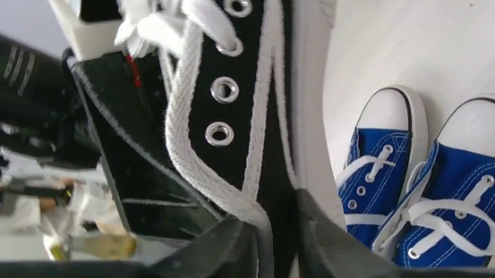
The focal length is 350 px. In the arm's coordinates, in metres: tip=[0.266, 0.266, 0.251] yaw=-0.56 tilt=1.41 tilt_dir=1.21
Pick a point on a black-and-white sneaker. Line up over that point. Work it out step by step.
Black-and-white sneaker: at (237, 15)
Going straight down, the gripper lands at: (465, 246)
Error right in the picture ≈ 0.028 m (as if seen from straight overhead; perspective puts the point's pixel left of the landing spot)
Error up in the picture ≈ 0.052 m
Picture right, in the arm's axes = (cos(yaw), sin(yaw)) = (cos(-0.56), sin(-0.56)) = (0.847, -0.531)
Picture up, in the arm's axes = (-sin(yaw), cos(yaw)) = (0.531, 0.847)
Move = error right * picture right + error up * picture up = 0.028 * (0.847, -0.531) + 0.052 * (0.531, 0.847) = (0.051, 0.029) m
New position = tip + move = (0.266, 0.266) + (0.051, 0.029) = (0.317, 0.295) m
Distance to move = sqrt(0.051^2 + 0.029^2) = 0.059 m
Lined up to begin with (within 0.02 m)? 0.059 >= 0.02, so no
